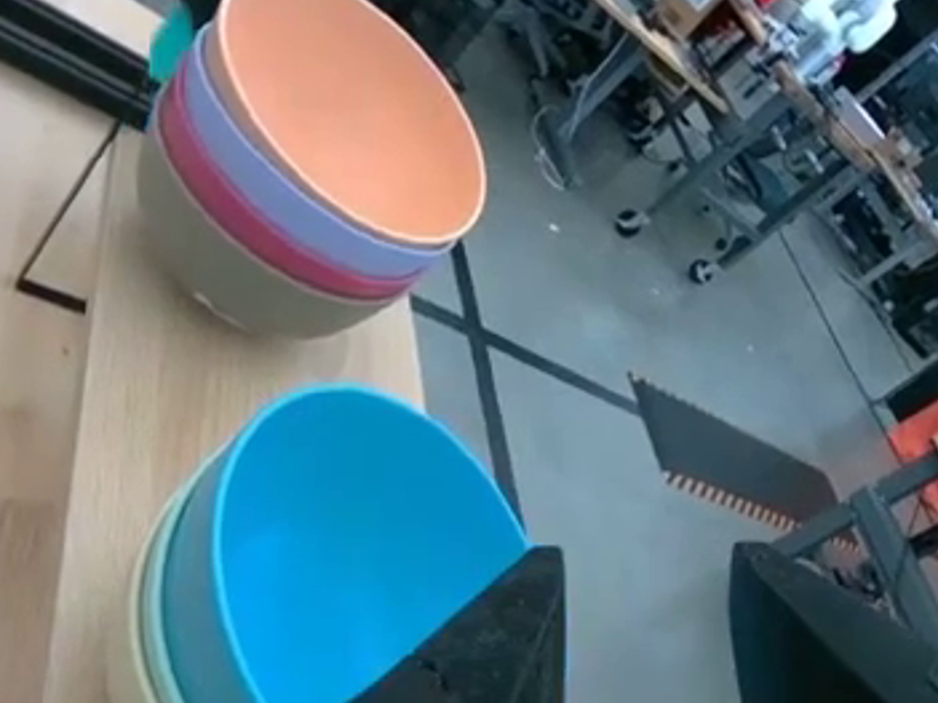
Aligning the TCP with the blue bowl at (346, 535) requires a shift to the left.
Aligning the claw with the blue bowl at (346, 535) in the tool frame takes 93 millimetres to the left and 100 millimetres down.
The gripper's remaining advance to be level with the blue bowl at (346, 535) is 206 millimetres.
